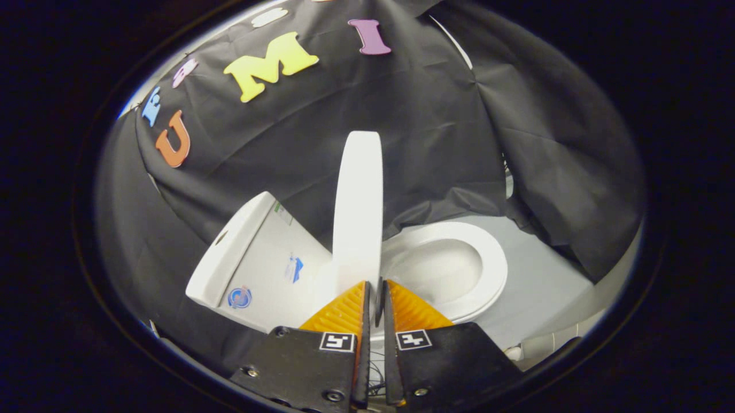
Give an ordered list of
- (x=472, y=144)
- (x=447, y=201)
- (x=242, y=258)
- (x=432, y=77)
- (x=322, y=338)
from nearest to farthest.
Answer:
(x=322, y=338) → (x=242, y=258) → (x=432, y=77) → (x=472, y=144) → (x=447, y=201)

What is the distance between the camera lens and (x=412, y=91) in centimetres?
70.1

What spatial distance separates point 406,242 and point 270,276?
14.29 inches

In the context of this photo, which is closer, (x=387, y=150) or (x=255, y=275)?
(x=255, y=275)

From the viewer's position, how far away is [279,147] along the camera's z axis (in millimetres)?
752

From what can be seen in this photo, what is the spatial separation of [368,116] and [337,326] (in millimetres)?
911

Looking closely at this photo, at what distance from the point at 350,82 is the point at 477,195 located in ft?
3.340

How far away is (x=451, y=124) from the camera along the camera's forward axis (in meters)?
0.797

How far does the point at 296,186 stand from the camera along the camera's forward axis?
91.0 cm

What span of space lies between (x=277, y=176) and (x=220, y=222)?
52.2 centimetres

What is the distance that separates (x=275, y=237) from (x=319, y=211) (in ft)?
2.135

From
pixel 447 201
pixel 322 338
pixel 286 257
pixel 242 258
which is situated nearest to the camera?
pixel 322 338

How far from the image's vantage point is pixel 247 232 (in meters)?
0.321

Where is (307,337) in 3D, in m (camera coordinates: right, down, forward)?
(-0.030, 0.068, 0.061)

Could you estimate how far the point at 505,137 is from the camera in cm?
59.1

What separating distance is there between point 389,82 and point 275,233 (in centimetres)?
86.3

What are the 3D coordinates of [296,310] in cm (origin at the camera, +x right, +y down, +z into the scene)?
(-17.2, 25.9, 32.7)

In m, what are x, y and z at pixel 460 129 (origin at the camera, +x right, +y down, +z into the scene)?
(0.455, -0.471, 0.794)

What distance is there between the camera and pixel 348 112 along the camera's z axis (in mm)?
745

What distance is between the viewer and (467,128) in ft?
2.528

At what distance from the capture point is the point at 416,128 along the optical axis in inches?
33.71

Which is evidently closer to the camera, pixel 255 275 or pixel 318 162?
pixel 255 275

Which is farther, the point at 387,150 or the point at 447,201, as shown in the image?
the point at 447,201
